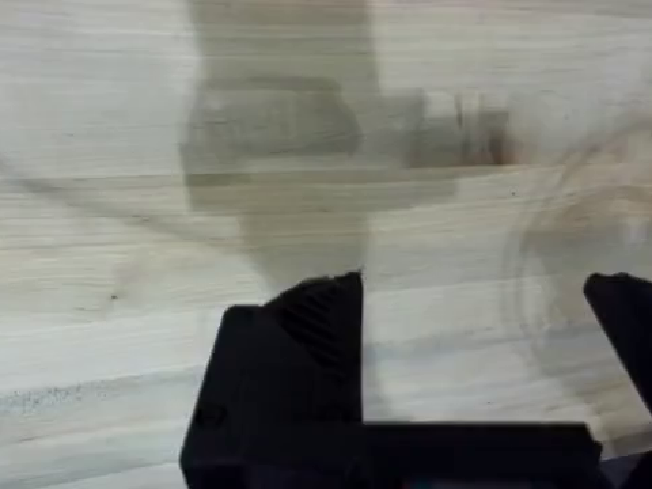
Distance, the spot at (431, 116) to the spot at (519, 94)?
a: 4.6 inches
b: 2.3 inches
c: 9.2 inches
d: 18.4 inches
b
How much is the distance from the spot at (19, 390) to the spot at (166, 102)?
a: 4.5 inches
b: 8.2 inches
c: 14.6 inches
b
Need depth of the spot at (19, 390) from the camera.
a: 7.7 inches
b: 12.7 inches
b
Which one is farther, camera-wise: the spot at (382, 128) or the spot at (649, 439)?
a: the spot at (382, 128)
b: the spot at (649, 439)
b
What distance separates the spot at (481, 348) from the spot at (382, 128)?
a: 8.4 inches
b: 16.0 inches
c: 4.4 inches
a
